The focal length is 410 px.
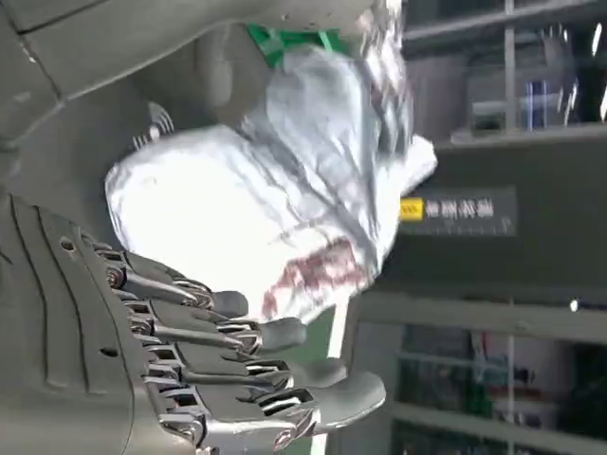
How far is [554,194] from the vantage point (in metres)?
0.379

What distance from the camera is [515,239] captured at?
37.3 cm

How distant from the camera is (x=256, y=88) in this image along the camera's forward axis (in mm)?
540

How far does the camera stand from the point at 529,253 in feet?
1.192

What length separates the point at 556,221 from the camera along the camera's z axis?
368 mm

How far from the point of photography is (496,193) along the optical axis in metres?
0.400

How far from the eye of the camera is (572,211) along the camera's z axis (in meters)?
0.366
